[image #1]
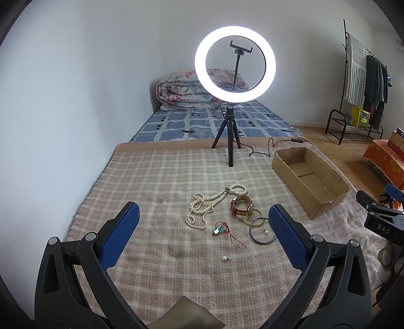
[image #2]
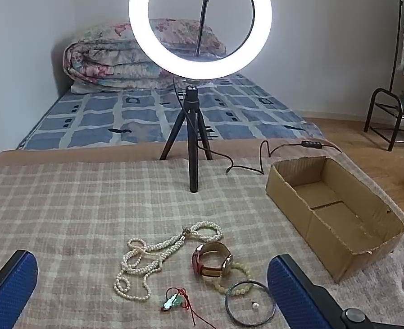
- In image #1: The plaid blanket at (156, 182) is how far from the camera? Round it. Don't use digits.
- Forty-seven centimetres.
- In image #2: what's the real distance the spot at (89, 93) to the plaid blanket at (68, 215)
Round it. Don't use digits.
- Eighty-seven centimetres.
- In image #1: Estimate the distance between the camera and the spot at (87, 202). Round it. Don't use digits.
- Thirty-seven centimetres.
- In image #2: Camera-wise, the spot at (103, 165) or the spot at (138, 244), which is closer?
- The spot at (138, 244).
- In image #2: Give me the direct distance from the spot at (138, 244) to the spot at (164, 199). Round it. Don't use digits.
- Thirteen centimetres.
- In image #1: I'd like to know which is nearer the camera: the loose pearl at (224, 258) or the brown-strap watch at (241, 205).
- The loose pearl.
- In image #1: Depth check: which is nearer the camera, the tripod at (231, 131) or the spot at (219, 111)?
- The tripod at (231, 131).
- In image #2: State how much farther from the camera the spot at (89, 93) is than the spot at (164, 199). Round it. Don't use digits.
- Sixty-five centimetres.
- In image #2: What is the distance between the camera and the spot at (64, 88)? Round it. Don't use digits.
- One hundred twenty-four centimetres.
